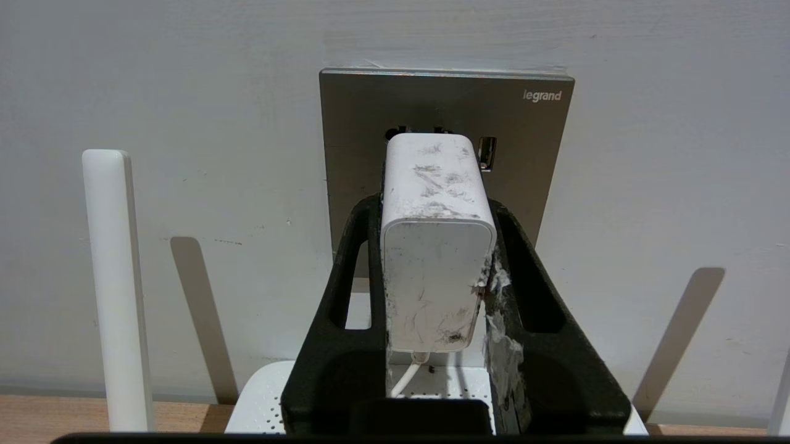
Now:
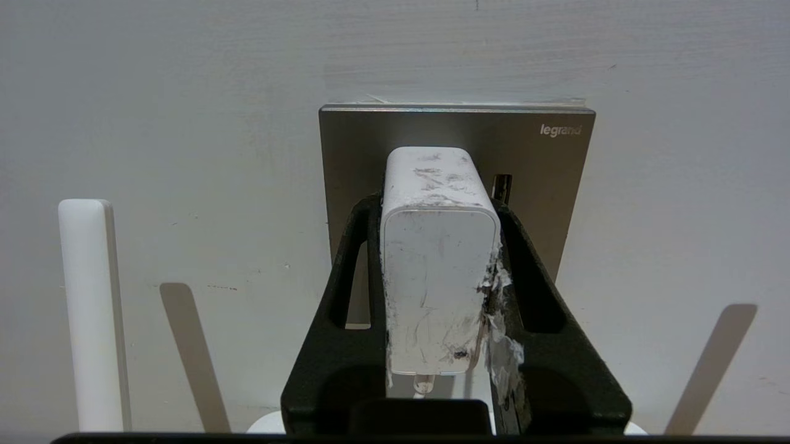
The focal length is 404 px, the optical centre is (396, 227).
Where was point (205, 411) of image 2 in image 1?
[211, 360]
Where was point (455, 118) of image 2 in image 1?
[444, 82]
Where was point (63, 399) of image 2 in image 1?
[81, 347]
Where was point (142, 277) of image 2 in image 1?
[155, 230]
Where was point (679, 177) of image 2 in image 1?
[654, 144]
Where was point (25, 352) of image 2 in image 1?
[46, 300]
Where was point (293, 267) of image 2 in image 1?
[294, 224]
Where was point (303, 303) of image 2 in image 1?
[303, 258]
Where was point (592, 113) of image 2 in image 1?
[572, 80]
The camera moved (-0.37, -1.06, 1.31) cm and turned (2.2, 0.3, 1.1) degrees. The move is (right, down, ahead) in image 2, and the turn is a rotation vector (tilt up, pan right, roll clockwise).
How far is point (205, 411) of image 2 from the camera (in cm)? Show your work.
In image 1: (211, 360)
Lens distortion: small
Without the rotation = (211, 360) rotated by (-2.2, -0.3, -1.1) degrees = (209, 381)
Disparity in y = 381 - 411 = -30 px
Pixels from centre = 381 - 227 = 154 px
Depth = (focal length · move down - pixels from centre · move ahead) / disparity = (404 · (-1.06) - 154 · 1.31) / (-30) = (-428.24 - 201.74) / (-30) = -629.98 / (-30) = 21.0 cm
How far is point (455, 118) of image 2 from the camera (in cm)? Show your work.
In image 1: (444, 82)
Lens distortion: small
Without the rotation = (444, 82) rotated by (-2.2, -0.3, -1.1) degrees = (439, 99)
Disparity in y = 99 - 118 = -19 px
Pixels from centre = 99 - 227 = -128 px
Depth = (focal length · move down - pixels from centre · move ahead) / disparity = (404 · (-1.06) - (-128) · 1.31) / (-19) = (-428.24 - (-167.68)) / (-19) = -260.56 / (-19) = 13.7 cm
